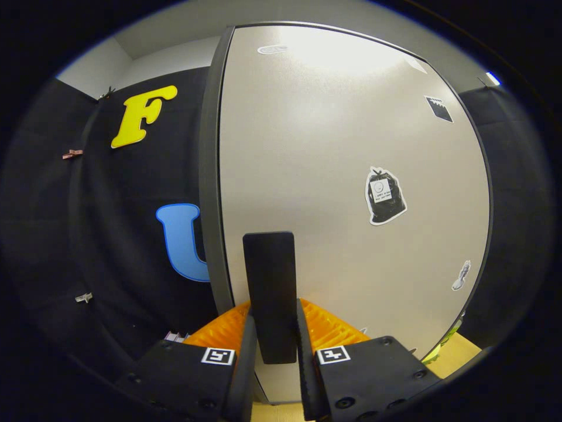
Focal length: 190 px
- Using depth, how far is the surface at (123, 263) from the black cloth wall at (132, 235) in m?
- Roughly 0.127 m.
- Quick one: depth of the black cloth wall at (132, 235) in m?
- Roughly 0.482 m.
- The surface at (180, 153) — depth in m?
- Roughly 0.510 m.
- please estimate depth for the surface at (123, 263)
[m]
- Roughly 0.464 m.
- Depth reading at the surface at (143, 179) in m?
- Roughly 0.487 m.
